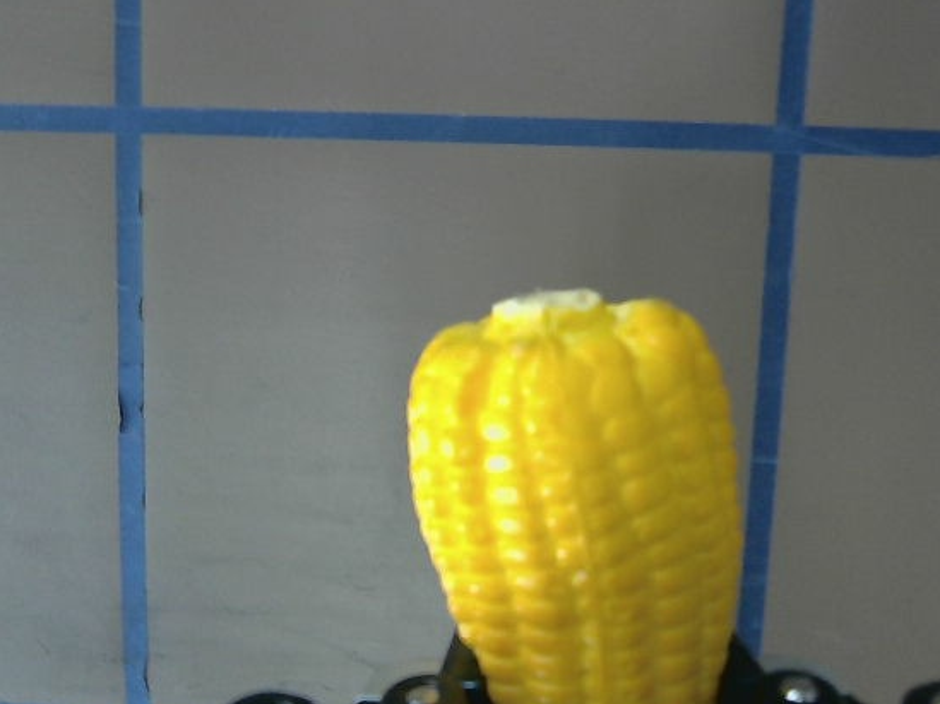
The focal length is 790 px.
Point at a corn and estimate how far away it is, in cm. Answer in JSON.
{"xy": [576, 490], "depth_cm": 11.4}
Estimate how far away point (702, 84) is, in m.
0.28
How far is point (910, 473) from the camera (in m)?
0.29
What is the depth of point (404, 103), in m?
0.29
